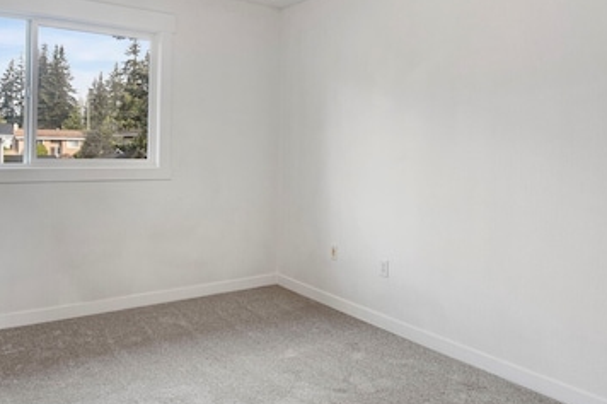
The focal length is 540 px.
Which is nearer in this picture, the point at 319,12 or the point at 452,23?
the point at 452,23

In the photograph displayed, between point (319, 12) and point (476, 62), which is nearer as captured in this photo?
point (476, 62)

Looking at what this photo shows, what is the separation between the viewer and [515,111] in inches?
118

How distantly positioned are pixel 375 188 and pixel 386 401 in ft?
4.96

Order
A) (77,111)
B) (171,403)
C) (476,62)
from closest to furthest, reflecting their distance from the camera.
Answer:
1. (171,403)
2. (476,62)
3. (77,111)

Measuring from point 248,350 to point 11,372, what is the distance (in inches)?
51.7

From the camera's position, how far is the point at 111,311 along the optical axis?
391cm

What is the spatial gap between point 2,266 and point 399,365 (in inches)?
101

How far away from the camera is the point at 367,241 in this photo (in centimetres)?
396

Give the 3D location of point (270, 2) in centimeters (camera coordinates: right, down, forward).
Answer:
(-28, -169, 441)

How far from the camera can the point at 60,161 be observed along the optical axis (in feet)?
12.1

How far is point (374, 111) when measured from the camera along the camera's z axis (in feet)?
12.5

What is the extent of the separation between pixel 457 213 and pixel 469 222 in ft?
0.30

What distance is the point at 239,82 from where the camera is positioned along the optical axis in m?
4.43

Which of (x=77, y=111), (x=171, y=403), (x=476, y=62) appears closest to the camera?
(x=171, y=403)

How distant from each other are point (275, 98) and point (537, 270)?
2.56 metres

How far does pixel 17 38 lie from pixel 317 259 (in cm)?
274

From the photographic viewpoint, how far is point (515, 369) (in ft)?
10.1

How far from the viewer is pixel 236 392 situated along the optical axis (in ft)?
9.22

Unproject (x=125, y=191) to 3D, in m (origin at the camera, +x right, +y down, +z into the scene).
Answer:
(-1.32, -0.08, 3.92)

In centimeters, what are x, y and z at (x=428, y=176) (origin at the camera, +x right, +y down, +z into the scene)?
(78, -17, 348)

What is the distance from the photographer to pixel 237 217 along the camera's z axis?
179 inches

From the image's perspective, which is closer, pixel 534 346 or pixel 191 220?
pixel 534 346
